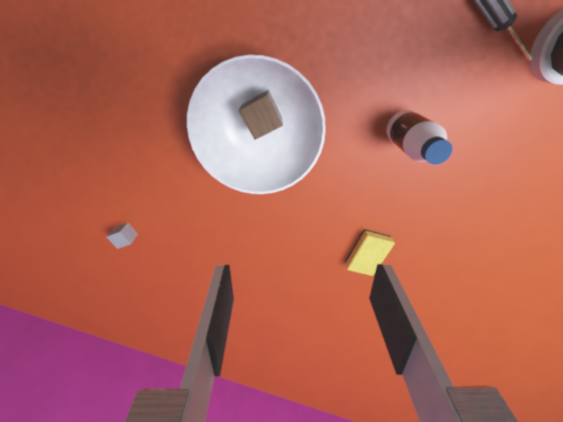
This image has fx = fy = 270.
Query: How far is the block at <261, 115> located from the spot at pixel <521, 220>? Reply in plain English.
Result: approx 50.1 cm
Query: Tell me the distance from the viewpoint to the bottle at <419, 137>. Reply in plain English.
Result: 32.6 cm from the camera.
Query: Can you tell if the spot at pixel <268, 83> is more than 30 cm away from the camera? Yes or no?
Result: Yes.
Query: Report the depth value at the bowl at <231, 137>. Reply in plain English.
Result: Estimated at 40.4 cm.
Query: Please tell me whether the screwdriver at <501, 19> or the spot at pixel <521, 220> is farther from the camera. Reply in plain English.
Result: That's the spot at pixel <521, 220>.
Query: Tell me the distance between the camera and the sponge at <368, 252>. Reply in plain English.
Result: 50.0 cm or so.
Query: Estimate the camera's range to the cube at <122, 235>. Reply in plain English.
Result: 47.1 cm.
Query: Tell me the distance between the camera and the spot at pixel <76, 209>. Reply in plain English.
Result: I'd say 47.6 cm.
